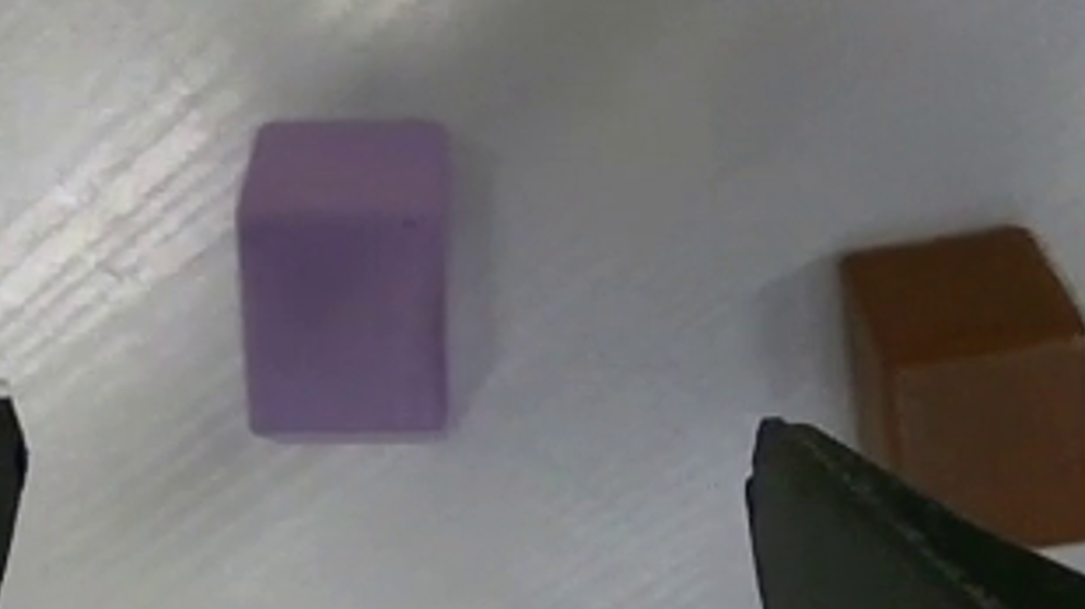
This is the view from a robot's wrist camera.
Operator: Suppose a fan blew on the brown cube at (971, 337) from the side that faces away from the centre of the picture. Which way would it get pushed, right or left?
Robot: left
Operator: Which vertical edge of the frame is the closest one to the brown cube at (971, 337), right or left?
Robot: right
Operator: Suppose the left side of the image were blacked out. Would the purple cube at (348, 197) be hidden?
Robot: yes
